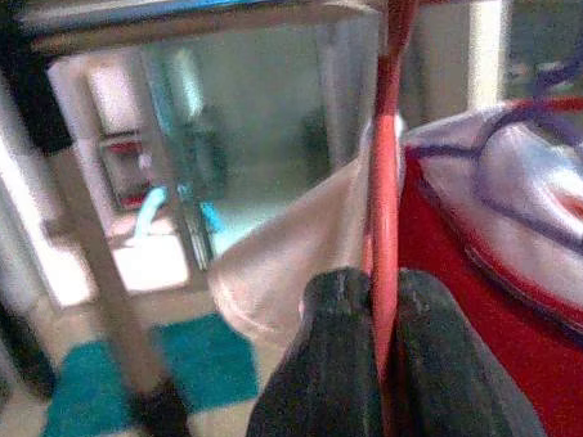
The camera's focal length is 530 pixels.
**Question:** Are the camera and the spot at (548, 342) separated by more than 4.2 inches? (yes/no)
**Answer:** yes

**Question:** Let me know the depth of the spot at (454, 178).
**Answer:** ~11.6 inches

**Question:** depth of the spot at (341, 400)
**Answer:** ~2.4 inches

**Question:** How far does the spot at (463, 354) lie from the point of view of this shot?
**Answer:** ~2.6 inches

